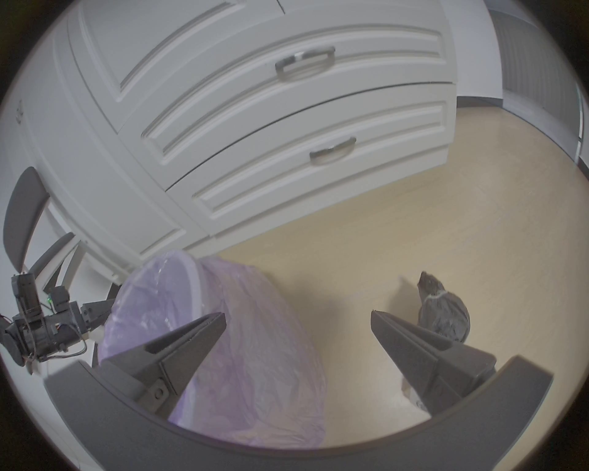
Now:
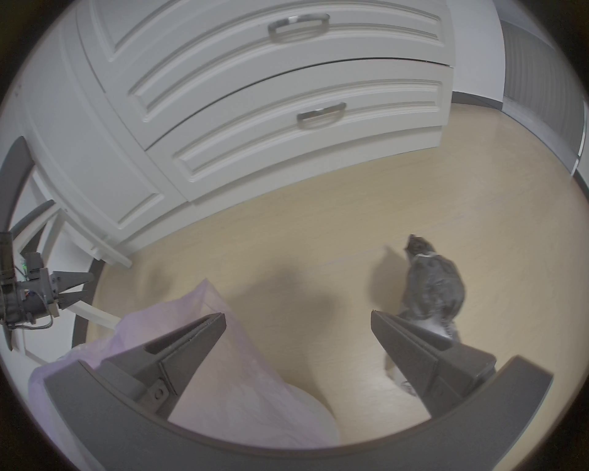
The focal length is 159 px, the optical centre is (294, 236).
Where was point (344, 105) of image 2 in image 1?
[354, 139]
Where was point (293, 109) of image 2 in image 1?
[305, 148]
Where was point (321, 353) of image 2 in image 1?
[344, 377]
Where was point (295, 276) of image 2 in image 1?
[318, 308]
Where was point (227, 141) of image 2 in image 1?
[245, 181]
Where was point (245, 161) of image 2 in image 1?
[263, 198]
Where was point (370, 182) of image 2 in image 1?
[382, 210]
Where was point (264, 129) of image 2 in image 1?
[279, 168]
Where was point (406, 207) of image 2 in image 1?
[418, 234]
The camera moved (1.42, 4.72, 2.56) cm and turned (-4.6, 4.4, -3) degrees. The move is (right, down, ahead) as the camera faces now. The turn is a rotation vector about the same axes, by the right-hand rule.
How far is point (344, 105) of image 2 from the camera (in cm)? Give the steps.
Same point in image 1: (354, 139)
Lens distortion: too large to triangulate
Estimated depth ≈ 27.0 cm
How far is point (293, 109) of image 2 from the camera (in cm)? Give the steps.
Same point in image 1: (305, 148)
Lens distortion: too large to triangulate
Estimated depth ≈ 27.2 cm
